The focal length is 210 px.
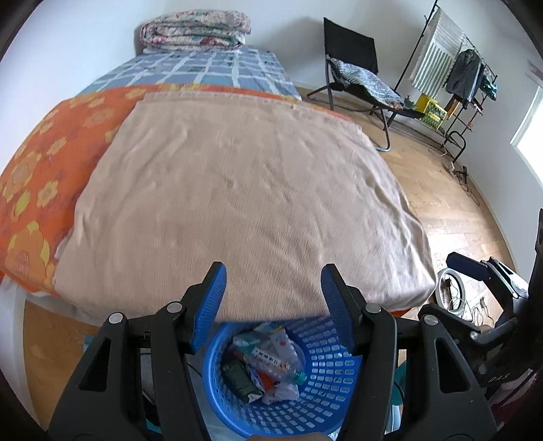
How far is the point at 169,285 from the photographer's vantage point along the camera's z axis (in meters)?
0.21

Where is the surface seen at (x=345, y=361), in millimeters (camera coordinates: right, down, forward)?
(131, 263, 290)

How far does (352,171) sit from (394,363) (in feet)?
1.41

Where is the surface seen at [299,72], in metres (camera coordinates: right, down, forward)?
(0.247, -1.307, 1.604)

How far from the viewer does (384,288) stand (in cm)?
27.9

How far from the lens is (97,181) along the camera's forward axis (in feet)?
0.82

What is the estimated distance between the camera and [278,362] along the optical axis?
1.209 feet

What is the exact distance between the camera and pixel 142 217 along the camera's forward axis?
0.795 ft

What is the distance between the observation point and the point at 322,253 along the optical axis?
28.4cm

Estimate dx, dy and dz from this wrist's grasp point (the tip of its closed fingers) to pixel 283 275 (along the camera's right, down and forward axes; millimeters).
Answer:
(14, 40, 122)

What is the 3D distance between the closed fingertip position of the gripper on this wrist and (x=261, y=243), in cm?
14.0

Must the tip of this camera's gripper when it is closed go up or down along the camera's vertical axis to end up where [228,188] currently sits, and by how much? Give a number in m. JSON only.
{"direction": "up", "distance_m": 0.073}

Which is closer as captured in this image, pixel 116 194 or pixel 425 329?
pixel 425 329

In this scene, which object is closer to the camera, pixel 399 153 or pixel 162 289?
pixel 162 289

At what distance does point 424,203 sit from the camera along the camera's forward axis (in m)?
1.07

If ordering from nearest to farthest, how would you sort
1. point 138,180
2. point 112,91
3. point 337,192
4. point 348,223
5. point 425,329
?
point 425,329
point 138,180
point 348,223
point 337,192
point 112,91

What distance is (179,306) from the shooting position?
0.07 metres

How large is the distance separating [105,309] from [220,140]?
336 millimetres

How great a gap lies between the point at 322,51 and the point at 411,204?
151.5 centimetres

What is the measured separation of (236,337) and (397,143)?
1851 millimetres

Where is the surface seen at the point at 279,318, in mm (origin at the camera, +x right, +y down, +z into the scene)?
(8, 124, 229)

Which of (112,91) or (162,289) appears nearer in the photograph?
(162,289)

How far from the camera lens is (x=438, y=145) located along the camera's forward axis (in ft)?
6.75

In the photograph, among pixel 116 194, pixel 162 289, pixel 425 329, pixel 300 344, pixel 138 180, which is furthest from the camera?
pixel 300 344

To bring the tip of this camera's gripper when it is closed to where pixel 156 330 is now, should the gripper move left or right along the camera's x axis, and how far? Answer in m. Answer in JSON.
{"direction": "left", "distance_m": 0.042}

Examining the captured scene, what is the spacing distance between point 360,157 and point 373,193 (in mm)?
116

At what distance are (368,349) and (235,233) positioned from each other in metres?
0.23
